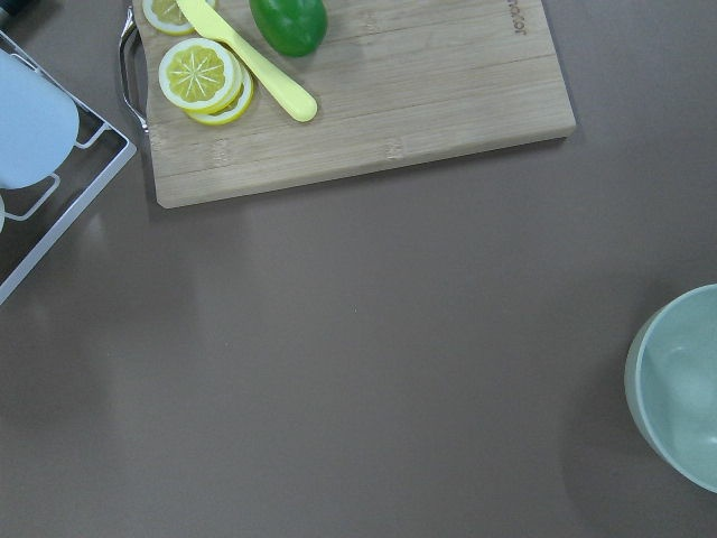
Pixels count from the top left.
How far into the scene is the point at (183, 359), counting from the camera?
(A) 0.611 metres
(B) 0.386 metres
(B)
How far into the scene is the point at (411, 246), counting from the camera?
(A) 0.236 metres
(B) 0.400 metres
(B)
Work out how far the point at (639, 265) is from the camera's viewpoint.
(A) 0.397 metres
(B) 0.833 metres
(A)
